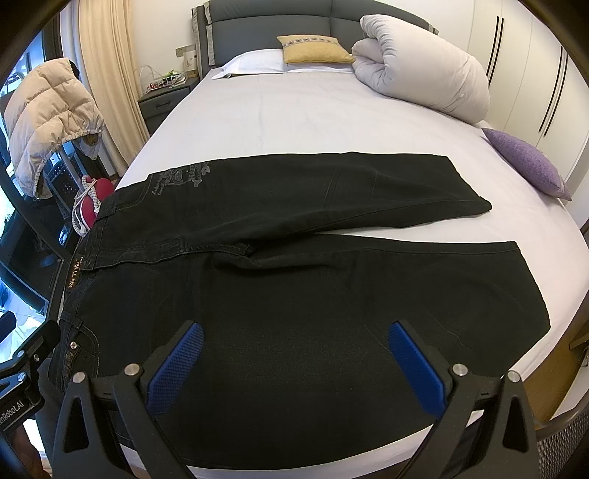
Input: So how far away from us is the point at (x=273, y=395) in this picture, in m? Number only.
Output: 0.162
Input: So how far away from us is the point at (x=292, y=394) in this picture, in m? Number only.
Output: 0.163
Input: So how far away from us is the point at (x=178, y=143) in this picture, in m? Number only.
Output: 0.452
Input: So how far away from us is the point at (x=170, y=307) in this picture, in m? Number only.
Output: 0.205
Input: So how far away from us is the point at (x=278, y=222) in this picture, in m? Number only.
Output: 0.272
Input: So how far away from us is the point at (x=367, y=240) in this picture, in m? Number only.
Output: 0.266
